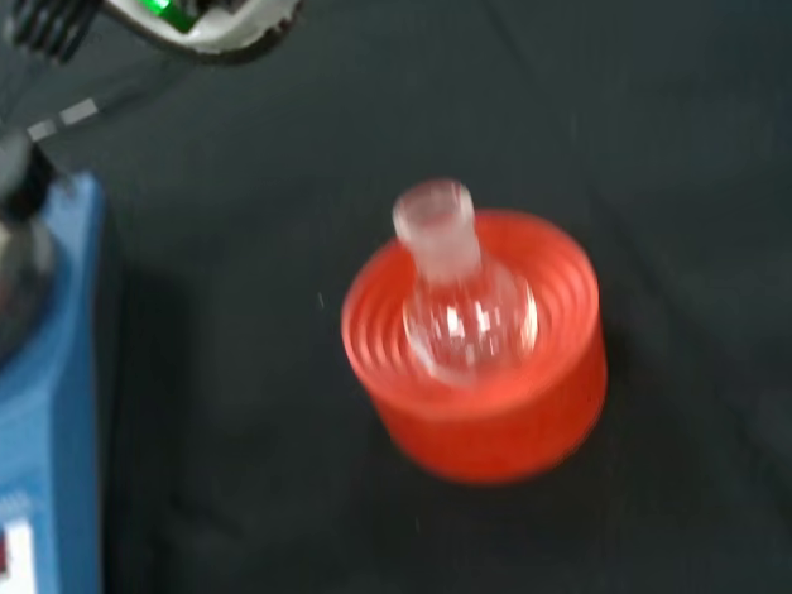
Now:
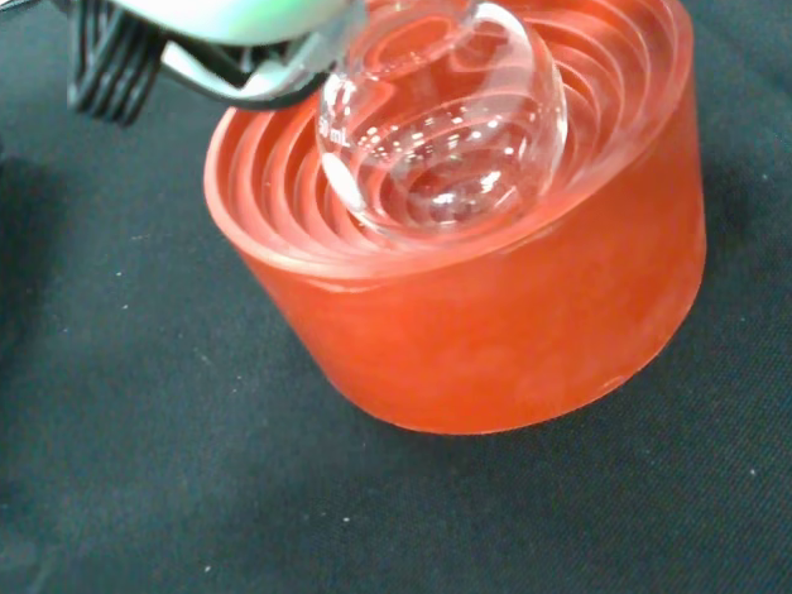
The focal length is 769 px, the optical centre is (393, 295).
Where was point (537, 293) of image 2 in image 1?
[524, 426]
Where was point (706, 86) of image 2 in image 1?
[615, 270]
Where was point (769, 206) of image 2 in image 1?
[644, 357]
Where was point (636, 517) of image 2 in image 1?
[567, 531]
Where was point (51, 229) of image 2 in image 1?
[183, 322]
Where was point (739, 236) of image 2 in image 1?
[627, 375]
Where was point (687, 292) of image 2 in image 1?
[597, 411]
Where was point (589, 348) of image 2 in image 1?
[546, 445]
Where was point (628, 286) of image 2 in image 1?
[567, 417]
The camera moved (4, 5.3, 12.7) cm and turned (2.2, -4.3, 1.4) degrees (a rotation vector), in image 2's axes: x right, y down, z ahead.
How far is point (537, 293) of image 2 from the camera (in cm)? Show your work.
Match in image 1: (524, 426)
Lens distortion: small
Without the rotation = (524, 426) rotated by (-2.2, 4.3, -1.4) degrees = (589, 455)
Parallax in y = 455 − 293 = 162 px
Pixels from centre = 455 − 295 = 160 px
Depth = (focal length × move down − pixels from centre × move ahead) / parallax = (769 × 5.3 − 160 × 12.7) / 162 = (4075.7 − 2032) / 162 = 2043.7 / 162 = 12.6 cm
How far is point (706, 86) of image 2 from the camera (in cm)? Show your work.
Match in image 1: (615, 270)
Lens distortion: small
Without the rotation = (615, 270) rotated by (-2.2, 4.3, -1.4) degrees = (679, 293)
Parallax in y = 293 − 86 = 207 px
Pixels from centre = 293 − 295 = -2 px
Depth = (focal length × move down − pixels from centre × move ahead) / parallax = (769 × 5.3 − (-2) × 12.7) / 207 = (4075.7 − (-25.4)) / 207 = 4101.1 / 207 = 19.8 cm
